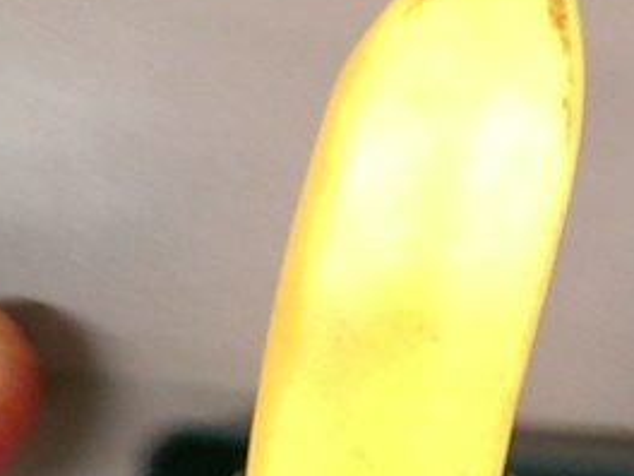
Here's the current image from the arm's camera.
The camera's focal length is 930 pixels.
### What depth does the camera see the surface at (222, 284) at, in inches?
Roughly 15.5 inches.

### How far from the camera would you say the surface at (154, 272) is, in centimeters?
Roughly 39.9 centimeters.

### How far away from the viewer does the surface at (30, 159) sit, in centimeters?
Roughly 40.9 centimeters.

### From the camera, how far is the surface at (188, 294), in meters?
Roughly 0.397 meters.

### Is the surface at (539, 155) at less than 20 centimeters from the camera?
Yep.

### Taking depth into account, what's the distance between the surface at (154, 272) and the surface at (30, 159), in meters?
Roughly 0.072 meters.

